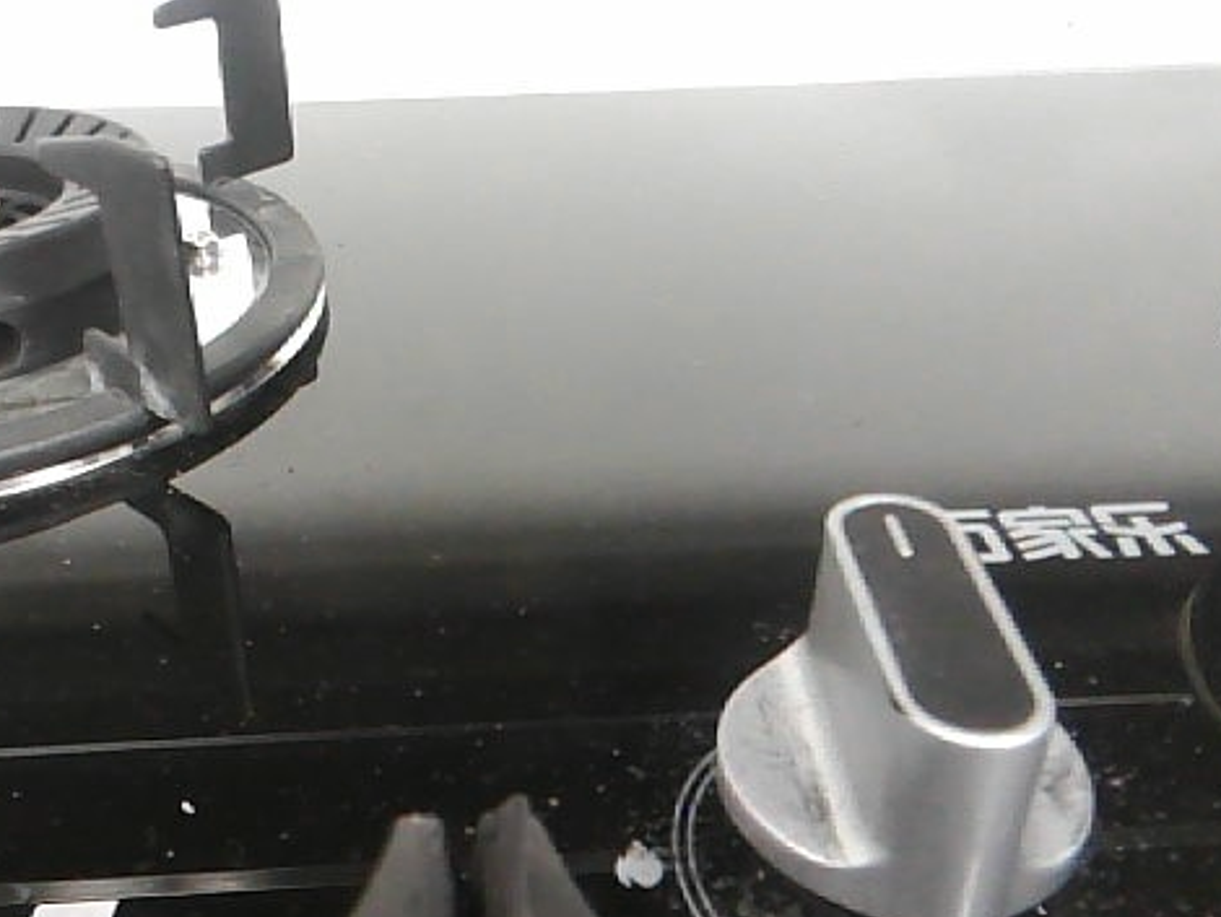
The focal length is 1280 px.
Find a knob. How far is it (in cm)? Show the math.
Position in the image: (900, 767)
Opposite edges: (837, 902), (999, 599)
Span in the image = sqrt((999 - 837)^2 + (902 - 599)^2) = 344 px
Actual span ≈ 3.9 cm
Depth = focal length * actual span / span in the image = 1280 * 3.9 / 344 = 14.5 cm
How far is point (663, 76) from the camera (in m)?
0.564
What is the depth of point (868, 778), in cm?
14.0
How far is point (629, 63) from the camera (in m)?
0.560
